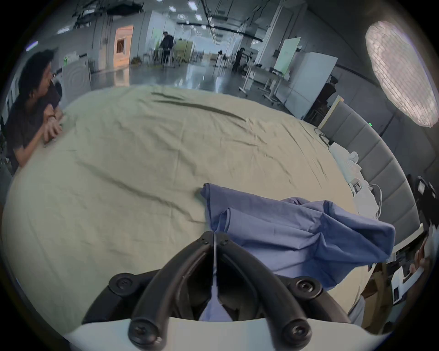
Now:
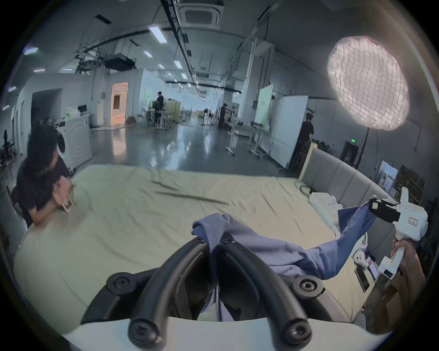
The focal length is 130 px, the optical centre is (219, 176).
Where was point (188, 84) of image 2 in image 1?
[203, 26]
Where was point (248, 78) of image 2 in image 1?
[272, 27]
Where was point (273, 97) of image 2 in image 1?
[298, 49]
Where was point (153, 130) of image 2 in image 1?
[160, 68]
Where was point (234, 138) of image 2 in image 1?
[249, 81]
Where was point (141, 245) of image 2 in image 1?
[122, 150]
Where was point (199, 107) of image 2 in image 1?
[213, 50]
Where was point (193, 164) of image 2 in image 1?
hidden
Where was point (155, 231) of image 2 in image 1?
[145, 134]
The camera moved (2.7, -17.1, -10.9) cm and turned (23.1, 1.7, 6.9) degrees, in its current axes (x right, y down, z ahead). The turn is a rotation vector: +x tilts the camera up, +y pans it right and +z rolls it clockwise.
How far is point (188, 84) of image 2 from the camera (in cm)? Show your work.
Match in image 1: (203, 26)
Lens distortion: too large to triangulate
Estimated depth ≈ 561.6 cm
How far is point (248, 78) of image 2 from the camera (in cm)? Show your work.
Match in image 1: (272, 27)
Lens distortion: too large to triangulate
Estimated depth ≈ 462.6 cm
